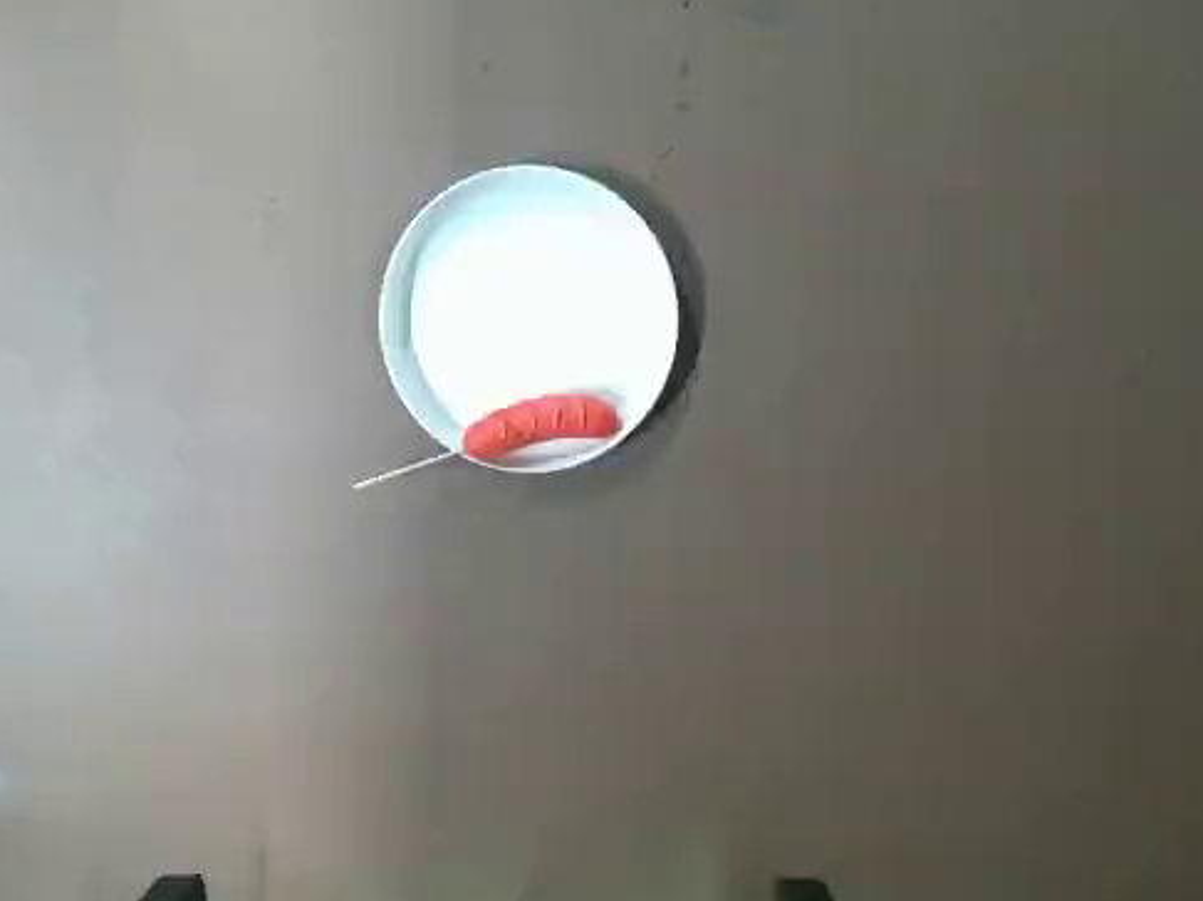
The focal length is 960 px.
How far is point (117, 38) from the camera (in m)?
0.584
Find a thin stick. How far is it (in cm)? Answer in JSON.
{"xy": [439, 459], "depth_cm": 63.0}
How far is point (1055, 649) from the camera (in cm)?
62.9
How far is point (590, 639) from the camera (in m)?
0.656
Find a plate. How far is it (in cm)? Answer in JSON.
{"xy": [528, 285], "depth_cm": 59.8}
